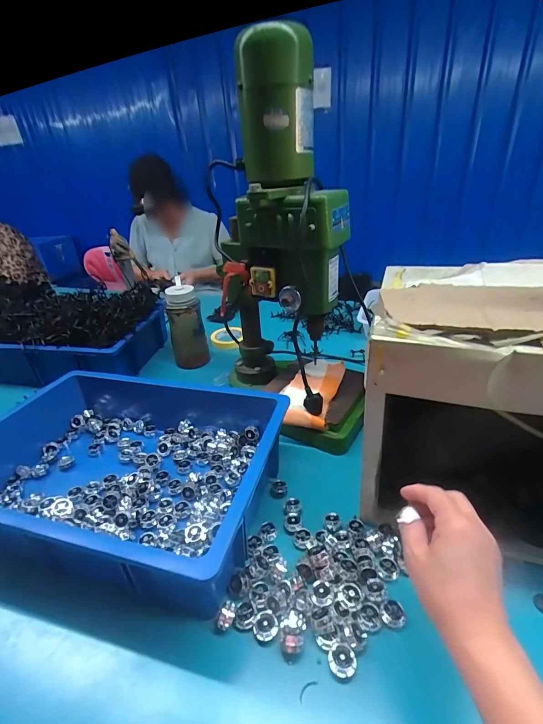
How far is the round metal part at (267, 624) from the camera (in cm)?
35.7
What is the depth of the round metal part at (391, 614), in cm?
36.2
